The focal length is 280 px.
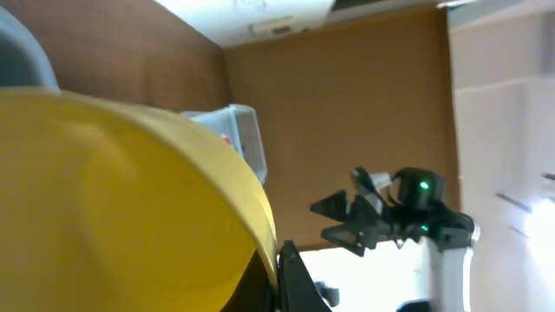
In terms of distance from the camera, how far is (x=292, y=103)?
104.7cm

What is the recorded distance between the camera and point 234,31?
0.84 meters

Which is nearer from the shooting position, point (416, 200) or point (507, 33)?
point (416, 200)

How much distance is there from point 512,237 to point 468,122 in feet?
2.62

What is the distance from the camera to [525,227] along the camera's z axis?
5.589 ft

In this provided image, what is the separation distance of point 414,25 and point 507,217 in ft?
4.74

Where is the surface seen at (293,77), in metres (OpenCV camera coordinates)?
(0.056, -0.289, 1.031)

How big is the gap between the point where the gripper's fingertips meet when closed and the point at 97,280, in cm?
8.9

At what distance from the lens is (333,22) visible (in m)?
0.98

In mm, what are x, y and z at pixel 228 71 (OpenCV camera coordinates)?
(-185, -315, 1043)

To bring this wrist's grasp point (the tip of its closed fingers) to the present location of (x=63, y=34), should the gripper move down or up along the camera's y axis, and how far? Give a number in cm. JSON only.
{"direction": "up", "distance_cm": 15.6}

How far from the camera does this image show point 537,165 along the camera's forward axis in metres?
1.62

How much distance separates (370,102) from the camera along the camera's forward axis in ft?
3.37

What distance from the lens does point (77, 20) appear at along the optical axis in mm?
303

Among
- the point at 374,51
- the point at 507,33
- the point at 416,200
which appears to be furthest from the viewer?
the point at 507,33

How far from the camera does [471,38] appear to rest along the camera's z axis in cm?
149.5

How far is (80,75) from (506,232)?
2.23 meters

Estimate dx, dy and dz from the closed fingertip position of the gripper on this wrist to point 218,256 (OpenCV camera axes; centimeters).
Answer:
(-2.9, 1.6, 4.3)

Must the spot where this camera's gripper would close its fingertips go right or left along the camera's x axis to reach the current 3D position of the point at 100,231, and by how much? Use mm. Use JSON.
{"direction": "left", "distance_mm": 82}

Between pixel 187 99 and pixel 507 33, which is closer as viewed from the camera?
pixel 187 99

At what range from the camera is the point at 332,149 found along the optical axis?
3.495 ft

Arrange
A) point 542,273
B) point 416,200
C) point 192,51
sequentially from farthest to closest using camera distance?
point 542,273 > point 192,51 > point 416,200

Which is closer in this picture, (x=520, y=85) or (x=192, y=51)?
(x=192, y=51)

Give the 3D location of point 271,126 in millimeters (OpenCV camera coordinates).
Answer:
(-24, -112, 1066)

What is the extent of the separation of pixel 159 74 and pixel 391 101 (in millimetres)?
824

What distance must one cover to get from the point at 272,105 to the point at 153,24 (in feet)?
1.98

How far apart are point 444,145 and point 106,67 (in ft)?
3.55
